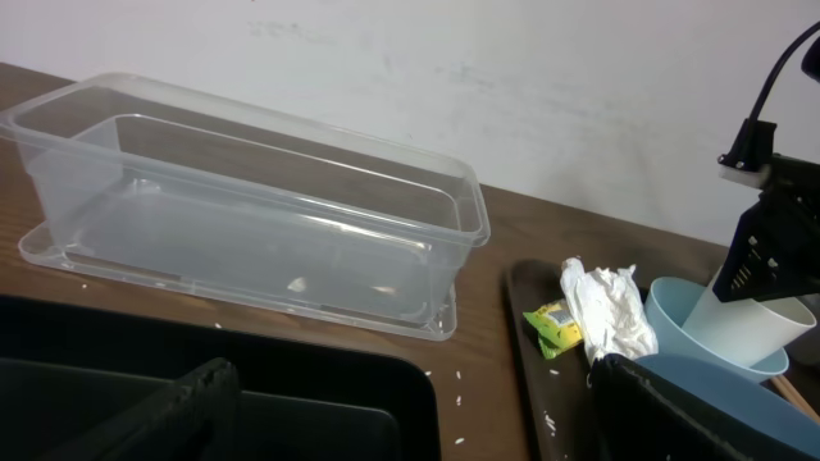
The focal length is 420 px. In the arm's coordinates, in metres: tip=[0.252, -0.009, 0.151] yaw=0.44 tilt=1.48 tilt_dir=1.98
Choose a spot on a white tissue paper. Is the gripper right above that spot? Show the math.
White tissue paper: at (602, 293)
Where the gripper would land: below the picture
Error right in the picture ≈ 0.207 m
Error up in the picture ≈ 0.222 m
Picture right, in the arm's axes = (cos(yaw), sin(yaw)) = (cos(0.44), sin(0.44)) = (0.905, 0.426)
Picture up, in the arm's axes = (-sin(yaw), cos(yaw)) = (-0.426, 0.905)
Move = error right × picture right + error up × picture up = 0.207 × (0.905, 0.426) + 0.222 × (-0.426, 0.905) = (0.093, 0.289) m
New position = tip + move = (0.252, -0.009) + (0.093, 0.289) = (0.345, 0.280) m
Length of the move = √(0.093² + 0.289²) = 0.304 m
Lined up (within 0.02 m)? 0.304 ≥ 0.02, so no
